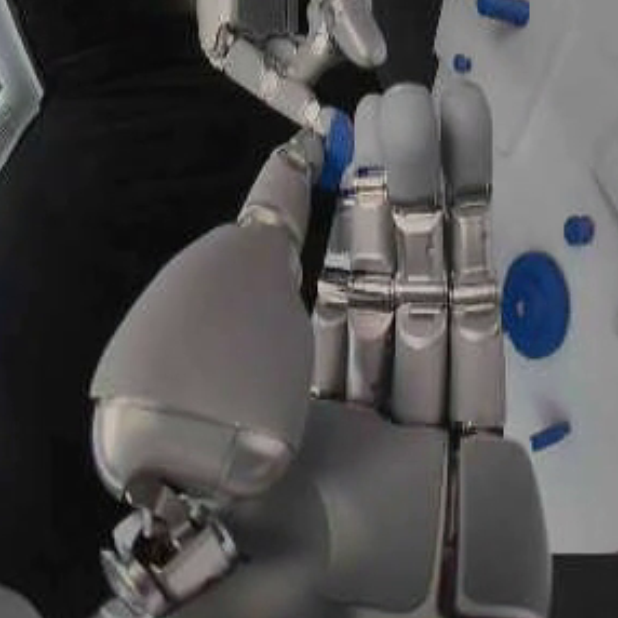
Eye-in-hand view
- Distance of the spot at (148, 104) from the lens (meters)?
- 0.983 meters.
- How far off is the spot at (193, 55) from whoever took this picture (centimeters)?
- 100.8 centimeters.
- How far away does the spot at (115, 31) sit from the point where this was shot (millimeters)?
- 842 millimeters.
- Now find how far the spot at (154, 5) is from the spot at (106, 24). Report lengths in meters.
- 0.270 meters.
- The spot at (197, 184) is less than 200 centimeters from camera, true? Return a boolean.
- True
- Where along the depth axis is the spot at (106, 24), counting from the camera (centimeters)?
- 80.4 centimeters.
